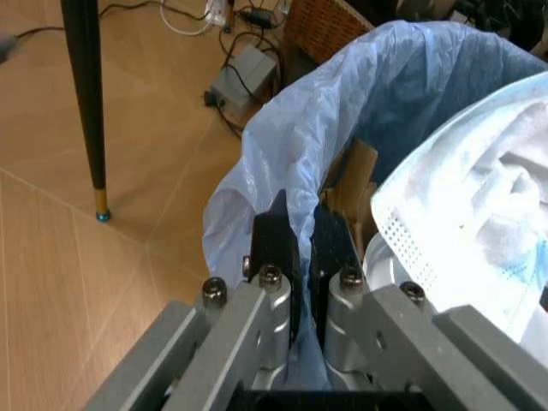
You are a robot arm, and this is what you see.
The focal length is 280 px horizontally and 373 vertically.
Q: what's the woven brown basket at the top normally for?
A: Holding or storing household items
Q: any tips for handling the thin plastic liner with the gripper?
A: Grip it gently and pull slowly so the thin plastic doesn't tear or spill what's inside.
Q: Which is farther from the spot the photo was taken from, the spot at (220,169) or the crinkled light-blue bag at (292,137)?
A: I'd go with the spot at (220,169).
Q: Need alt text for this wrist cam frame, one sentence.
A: A robot gripper reaches down to the edge of a light-blue plastic bag above a wood-look floor.
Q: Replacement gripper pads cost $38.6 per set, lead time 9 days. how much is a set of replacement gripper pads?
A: $38.6 per set
